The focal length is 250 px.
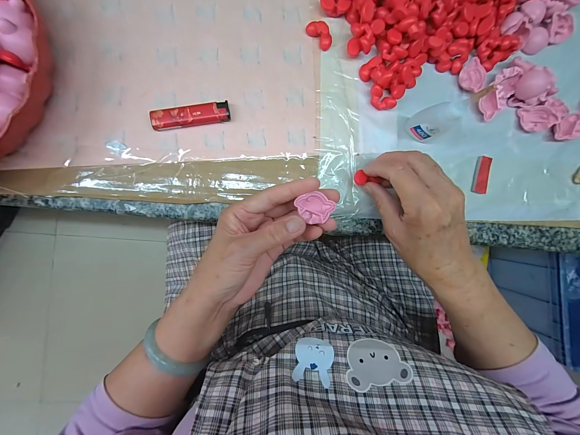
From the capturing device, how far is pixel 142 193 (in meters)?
0.247

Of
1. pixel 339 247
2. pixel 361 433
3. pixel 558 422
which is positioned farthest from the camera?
pixel 339 247

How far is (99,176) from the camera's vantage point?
24.3 centimetres

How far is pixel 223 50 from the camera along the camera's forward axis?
258mm

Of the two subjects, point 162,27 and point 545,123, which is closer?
point 162,27

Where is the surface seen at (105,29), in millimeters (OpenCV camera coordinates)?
(-183, -187, 246)

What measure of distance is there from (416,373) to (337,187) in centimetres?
17.8

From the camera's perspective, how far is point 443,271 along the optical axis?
0.717ft

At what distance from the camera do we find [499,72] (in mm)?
283

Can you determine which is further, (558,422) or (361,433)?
(558,422)

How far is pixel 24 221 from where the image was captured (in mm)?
921

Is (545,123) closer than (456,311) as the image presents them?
No

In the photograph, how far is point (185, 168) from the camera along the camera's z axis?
0.251 m

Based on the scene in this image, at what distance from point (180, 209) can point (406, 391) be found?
256mm

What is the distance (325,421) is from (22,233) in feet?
4.247

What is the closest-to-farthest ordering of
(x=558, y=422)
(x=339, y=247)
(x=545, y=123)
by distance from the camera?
(x=558, y=422), (x=545, y=123), (x=339, y=247)

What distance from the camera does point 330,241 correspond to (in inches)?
18.77

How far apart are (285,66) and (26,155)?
0.269 metres

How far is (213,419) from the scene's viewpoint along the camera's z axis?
0.542 ft

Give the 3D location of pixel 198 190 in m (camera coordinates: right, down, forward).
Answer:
(-0.093, -0.027, 0.251)

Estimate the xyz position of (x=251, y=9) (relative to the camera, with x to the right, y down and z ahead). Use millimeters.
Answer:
(-41, -221, 263)

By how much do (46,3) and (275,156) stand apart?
10.19 inches

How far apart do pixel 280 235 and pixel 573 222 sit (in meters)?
0.374
